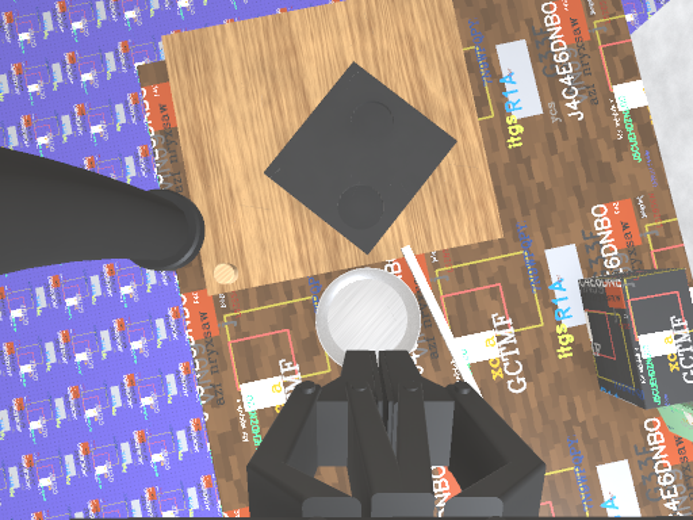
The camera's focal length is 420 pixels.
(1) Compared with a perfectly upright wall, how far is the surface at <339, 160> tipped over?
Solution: 90 deg
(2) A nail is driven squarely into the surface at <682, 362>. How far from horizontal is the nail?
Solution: 90 deg
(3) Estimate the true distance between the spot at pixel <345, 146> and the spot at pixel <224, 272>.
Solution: 19cm
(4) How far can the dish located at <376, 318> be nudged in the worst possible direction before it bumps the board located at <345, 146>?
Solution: 2cm
